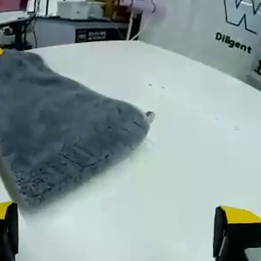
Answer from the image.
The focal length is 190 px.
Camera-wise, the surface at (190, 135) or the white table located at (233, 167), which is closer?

the white table located at (233, 167)

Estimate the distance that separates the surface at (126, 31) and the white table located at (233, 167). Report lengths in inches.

107.6 in

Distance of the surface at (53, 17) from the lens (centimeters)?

206.1 cm

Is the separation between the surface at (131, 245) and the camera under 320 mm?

yes

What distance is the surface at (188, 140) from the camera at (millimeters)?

293 mm

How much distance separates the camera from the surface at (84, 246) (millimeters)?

134 mm

